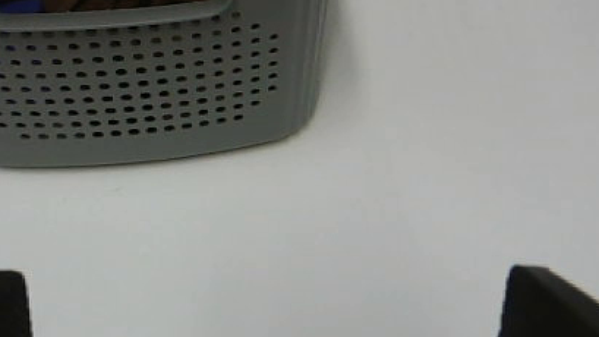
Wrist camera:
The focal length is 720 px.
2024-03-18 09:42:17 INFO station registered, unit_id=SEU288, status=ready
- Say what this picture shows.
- The picture shows part of a grey perforated basket on a white surface, with dark gripper tips at the bottom corners.
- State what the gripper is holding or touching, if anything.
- Nothing
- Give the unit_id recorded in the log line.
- SEU288
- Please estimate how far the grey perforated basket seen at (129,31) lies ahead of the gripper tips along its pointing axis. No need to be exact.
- about 25 cm
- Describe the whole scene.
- A grey plastic basket with rows of small oval holes sits on a plain white surface at the upper left, with something blue and something brown partly visible inside it. The rest of the surface is empty. Dark gripper fingers show at the lower left and lower right corners.
